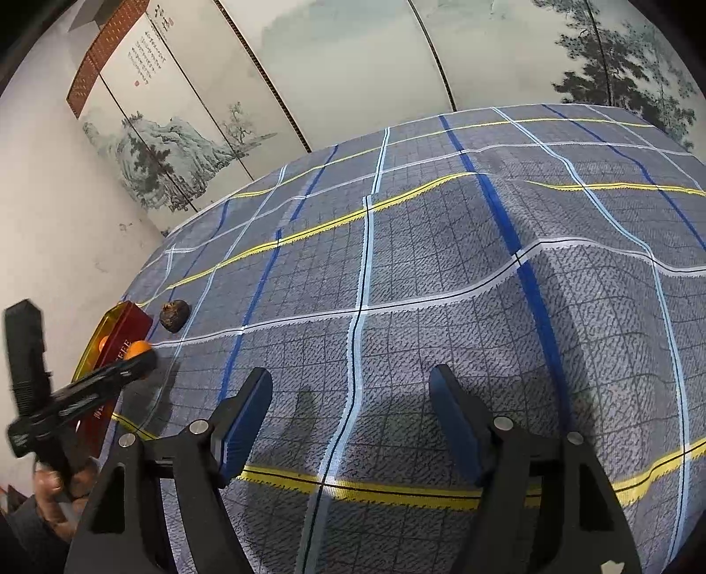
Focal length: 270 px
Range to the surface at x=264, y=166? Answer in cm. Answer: roughly 102.4 cm
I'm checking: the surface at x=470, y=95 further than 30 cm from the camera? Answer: yes
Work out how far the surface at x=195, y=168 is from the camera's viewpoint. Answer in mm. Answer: roughly 1132 mm
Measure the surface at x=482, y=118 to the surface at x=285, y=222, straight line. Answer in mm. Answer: roughly 347 mm
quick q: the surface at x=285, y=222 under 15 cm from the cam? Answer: no
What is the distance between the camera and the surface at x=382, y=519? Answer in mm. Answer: roughly 86 mm
